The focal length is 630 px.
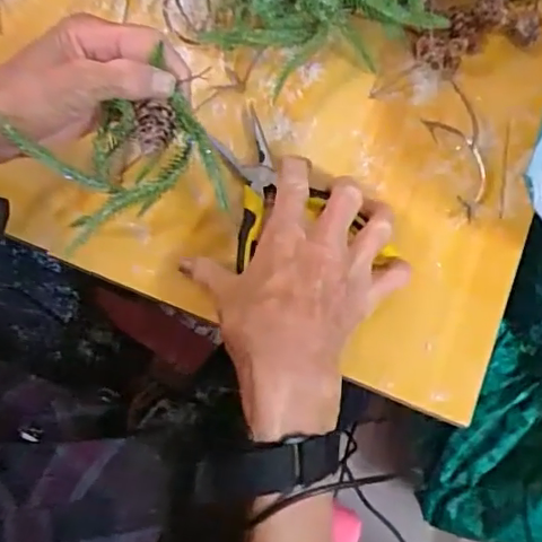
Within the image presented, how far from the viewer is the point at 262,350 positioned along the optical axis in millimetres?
324

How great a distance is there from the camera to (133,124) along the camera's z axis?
350 mm

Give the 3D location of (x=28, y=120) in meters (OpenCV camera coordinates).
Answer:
(-0.132, -0.082, 0.345)

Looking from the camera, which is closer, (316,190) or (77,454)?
(77,454)

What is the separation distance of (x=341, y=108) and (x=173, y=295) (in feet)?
0.603

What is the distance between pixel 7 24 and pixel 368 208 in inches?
12.06

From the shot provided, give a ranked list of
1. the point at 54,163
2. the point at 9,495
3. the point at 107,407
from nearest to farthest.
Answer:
1. the point at 9,495
2. the point at 54,163
3. the point at 107,407

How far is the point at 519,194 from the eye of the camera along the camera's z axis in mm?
444

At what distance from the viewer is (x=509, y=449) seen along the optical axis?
0.693 metres

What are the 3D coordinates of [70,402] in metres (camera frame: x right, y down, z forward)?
(-0.131, 0.086, 0.414)

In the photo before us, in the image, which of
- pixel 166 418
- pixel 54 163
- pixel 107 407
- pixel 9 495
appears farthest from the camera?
pixel 166 418

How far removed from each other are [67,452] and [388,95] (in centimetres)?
32.5

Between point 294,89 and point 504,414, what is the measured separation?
1.415 feet

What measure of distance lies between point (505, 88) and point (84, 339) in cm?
39.3

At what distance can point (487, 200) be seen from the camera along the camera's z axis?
0.439 metres

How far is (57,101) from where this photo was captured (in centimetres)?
34.0

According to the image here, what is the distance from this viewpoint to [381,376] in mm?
402

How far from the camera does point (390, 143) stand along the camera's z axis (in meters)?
0.454

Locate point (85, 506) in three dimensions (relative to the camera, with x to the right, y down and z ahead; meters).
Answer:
(-0.107, 0.135, 0.365)

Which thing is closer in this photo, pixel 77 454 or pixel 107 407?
pixel 77 454

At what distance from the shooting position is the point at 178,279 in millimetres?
422

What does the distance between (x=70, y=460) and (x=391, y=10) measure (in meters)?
0.347

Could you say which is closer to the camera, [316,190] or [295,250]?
[295,250]
